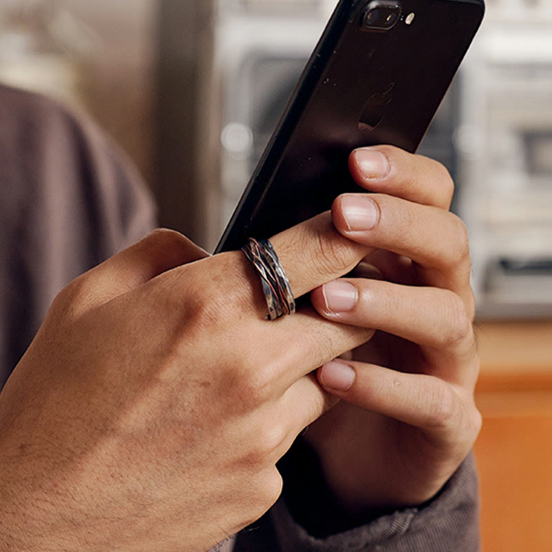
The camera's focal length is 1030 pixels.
Question: I'd like the distance from the camera to the silver ring at (270, 277). Reply in plain English.
Answer: Along the camera's viewing axis, the silver ring at (270, 277) is 10.6 inches out.

Question: What's the z-distance of the apple logo at (375, 109) from the camera? Reply in plain English.
Answer: The apple logo at (375, 109) lies at roughly 11.5 inches from the camera.

Question: Estimate how far from the lens the surface at (290, 472) is. Reply in plain English.
Answer: The estimated depth of the surface at (290, 472) from the camera is 15.0 inches.

Question: How far away does the surface at (61, 312) sit from the point where this was shot? Reply in plain English.
Answer: The camera is separated from the surface at (61, 312) by 11.4 inches.

Question: what's the real distance the silver ring at (270, 277) to the apple logo at (375, 109)
Reply in plain English.
Answer: A string stretched from the silver ring at (270, 277) to the apple logo at (375, 109) would measure 2.3 inches.

Question: How far is the surface at (153, 402) from where the picture was taken? Reply in plain English.
Answer: Relative to the camera, the surface at (153, 402) sits at a depth of 10.5 inches.

